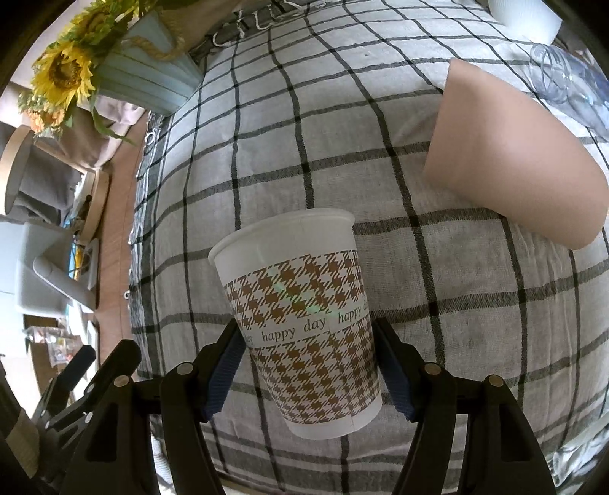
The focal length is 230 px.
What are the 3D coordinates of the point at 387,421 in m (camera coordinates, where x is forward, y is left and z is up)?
(0.110, -0.047, -0.095)

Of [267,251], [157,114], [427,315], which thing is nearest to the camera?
[267,251]

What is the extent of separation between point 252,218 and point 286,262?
0.097 metres

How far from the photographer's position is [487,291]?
101mm

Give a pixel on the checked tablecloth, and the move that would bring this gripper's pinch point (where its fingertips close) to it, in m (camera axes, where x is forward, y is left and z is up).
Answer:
(437,304), offset (-0.017, -0.070, 0.013)

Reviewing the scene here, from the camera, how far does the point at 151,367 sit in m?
0.194

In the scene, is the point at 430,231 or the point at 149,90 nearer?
the point at 430,231

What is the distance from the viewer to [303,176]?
0.507 feet

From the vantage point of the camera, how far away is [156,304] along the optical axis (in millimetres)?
199

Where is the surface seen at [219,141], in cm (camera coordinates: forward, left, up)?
(19.7, 8.7, 11.7)

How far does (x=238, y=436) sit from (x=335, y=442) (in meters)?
0.082

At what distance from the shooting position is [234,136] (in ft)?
0.623

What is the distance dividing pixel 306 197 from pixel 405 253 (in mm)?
73

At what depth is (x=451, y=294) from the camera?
110 millimetres

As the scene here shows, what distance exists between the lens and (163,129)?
265mm

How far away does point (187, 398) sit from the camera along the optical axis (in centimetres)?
5.8

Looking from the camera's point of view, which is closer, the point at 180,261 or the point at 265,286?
the point at 265,286

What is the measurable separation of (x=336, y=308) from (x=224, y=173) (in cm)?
15.9
